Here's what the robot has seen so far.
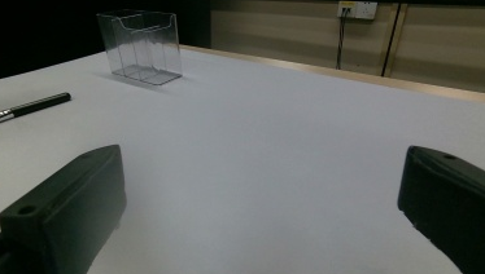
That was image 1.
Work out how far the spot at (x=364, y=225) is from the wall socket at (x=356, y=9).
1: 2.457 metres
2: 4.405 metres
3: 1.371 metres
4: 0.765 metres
3
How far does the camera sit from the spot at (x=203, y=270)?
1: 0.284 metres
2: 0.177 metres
2
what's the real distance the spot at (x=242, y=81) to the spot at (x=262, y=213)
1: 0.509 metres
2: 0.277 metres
2
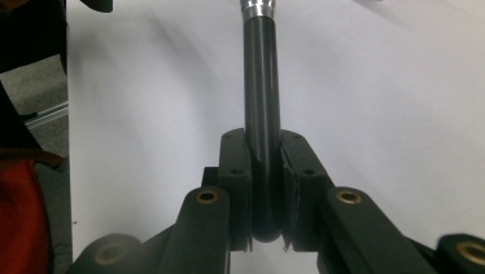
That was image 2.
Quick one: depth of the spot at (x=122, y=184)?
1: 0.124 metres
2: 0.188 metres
2
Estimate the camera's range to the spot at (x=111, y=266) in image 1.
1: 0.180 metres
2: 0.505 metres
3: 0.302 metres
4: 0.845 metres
1
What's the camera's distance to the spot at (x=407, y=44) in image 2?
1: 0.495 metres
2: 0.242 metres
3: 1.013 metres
2
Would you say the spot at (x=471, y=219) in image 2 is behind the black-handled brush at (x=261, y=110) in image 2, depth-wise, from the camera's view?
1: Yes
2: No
1
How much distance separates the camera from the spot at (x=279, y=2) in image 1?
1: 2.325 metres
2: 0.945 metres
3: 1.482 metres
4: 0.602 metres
3
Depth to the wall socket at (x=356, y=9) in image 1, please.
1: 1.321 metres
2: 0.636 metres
1
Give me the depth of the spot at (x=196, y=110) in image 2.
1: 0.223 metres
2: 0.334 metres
1
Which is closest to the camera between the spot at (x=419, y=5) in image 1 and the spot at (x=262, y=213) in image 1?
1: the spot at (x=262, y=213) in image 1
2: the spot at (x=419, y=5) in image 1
1
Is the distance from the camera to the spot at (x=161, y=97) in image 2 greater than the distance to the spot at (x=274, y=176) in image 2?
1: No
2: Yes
2
